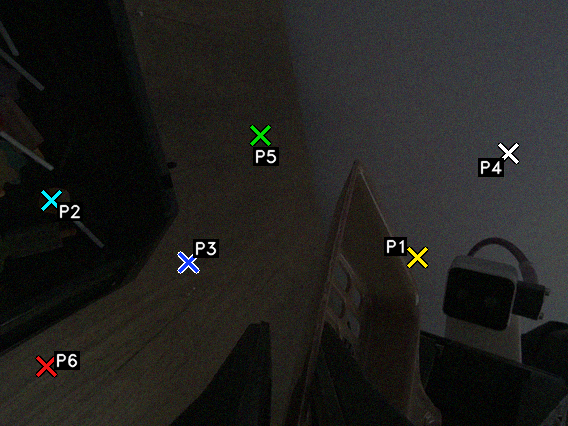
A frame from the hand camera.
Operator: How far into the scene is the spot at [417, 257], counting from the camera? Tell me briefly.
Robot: That's 61.3 cm.
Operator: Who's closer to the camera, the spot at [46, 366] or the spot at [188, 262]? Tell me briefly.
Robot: The spot at [46, 366].
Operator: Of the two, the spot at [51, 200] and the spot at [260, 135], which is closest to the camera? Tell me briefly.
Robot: The spot at [51, 200], it seems.
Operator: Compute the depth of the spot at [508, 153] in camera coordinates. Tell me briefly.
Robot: The depth is 50.8 cm.
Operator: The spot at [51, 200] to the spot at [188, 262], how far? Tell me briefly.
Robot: Roughly 13.0 cm.
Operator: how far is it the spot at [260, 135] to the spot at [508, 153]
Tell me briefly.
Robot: roughly 36.7 cm
